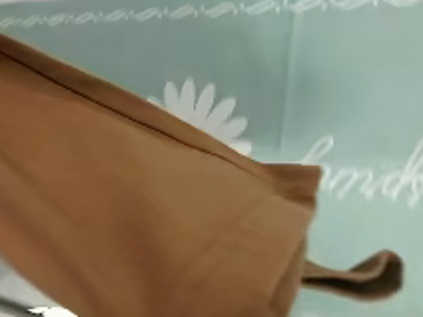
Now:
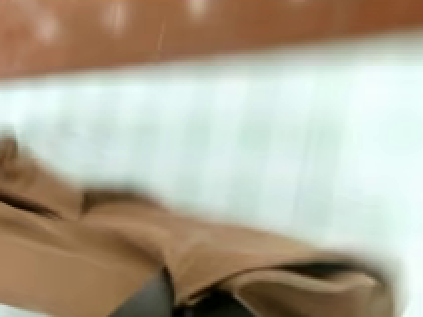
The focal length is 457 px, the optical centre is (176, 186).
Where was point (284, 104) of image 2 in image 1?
out of view
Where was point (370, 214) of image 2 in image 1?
out of view
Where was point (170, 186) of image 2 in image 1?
out of view
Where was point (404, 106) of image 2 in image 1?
out of view
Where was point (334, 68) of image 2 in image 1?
out of view
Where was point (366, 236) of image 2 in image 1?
out of view
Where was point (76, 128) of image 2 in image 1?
out of view
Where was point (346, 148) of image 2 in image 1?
out of view
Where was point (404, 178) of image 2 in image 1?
out of view
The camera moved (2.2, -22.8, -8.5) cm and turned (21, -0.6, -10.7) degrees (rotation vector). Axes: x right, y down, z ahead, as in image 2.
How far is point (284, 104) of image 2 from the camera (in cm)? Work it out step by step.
Match in image 1: out of view, so can't triangulate
Depth by eye ≈ 53.0 cm
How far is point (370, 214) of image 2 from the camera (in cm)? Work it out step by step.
Match in image 1: out of view, so can't triangulate
Depth by eye ≈ 46.7 cm
